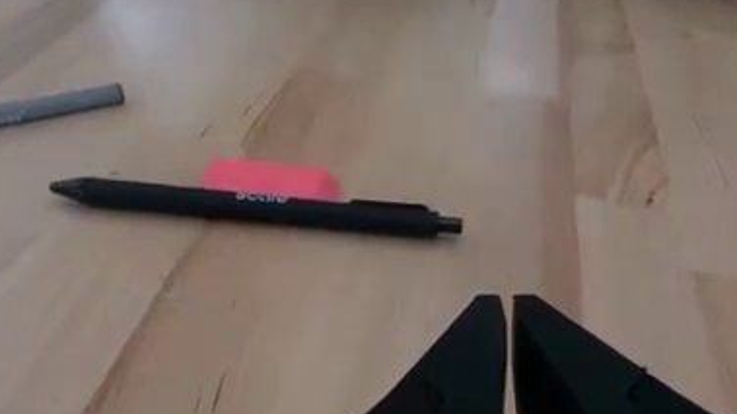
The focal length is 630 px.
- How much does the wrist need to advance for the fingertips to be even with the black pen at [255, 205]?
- Looks like 119 mm.
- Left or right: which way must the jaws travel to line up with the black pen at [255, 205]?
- Left, that's it.
